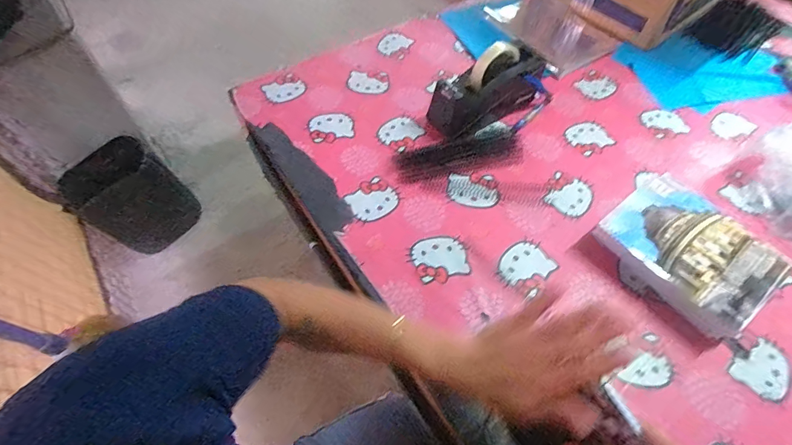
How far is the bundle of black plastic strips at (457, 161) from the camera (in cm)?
67.8
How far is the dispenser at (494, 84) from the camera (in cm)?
69.5
